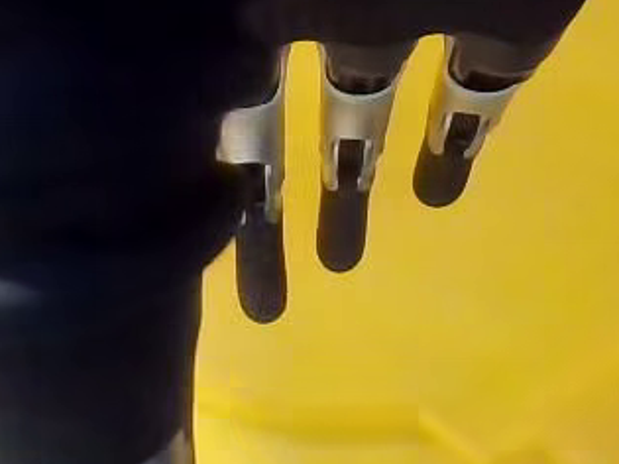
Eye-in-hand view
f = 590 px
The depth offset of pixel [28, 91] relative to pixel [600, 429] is -231 mm.
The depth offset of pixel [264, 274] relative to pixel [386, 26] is 68 mm.
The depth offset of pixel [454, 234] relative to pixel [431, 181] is 67 mm.
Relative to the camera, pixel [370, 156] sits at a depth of 148 mm.
